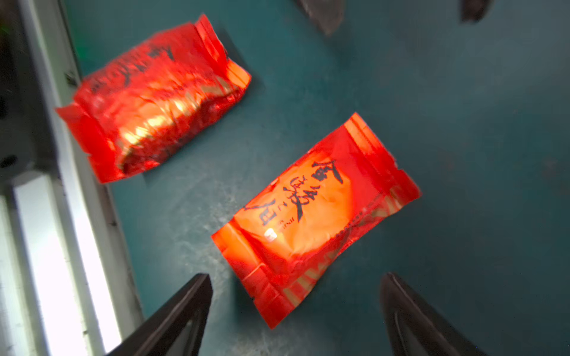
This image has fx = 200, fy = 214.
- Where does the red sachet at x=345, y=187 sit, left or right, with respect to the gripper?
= right
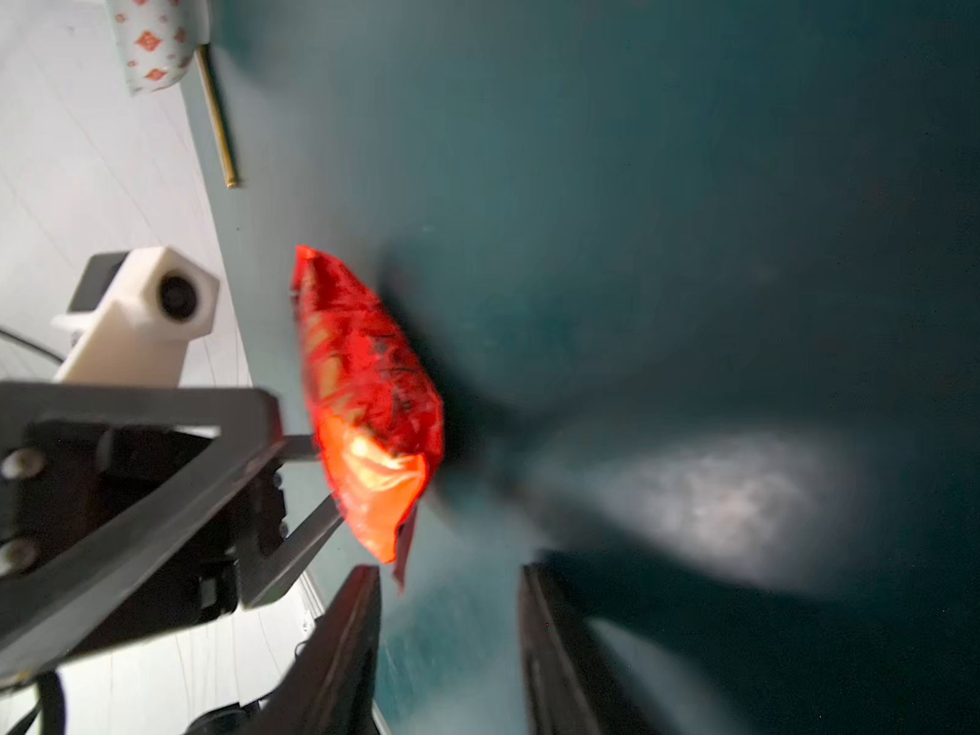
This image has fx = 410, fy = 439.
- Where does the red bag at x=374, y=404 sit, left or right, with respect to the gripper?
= left
